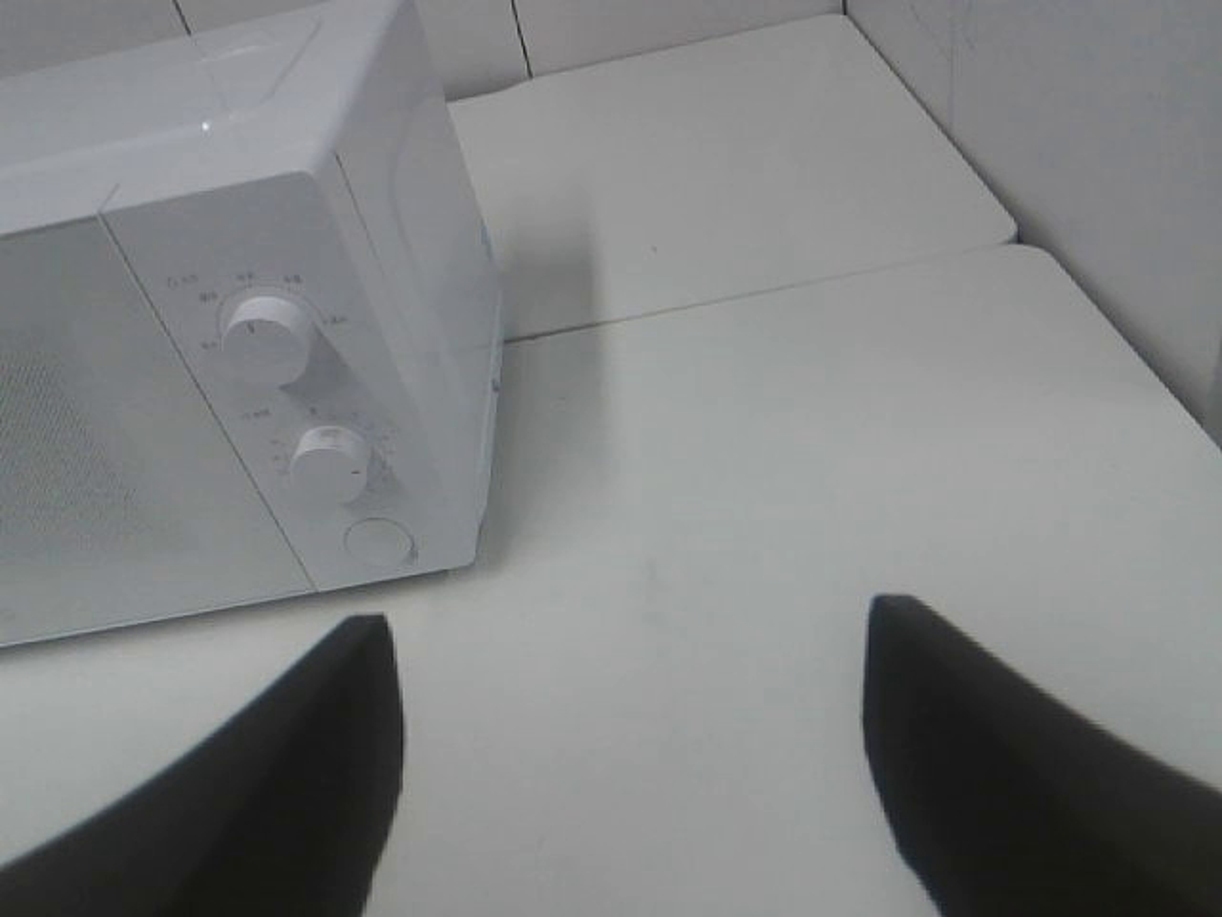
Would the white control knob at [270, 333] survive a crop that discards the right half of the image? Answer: yes
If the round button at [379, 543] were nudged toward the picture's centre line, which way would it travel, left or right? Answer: right
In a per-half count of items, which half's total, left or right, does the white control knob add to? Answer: left
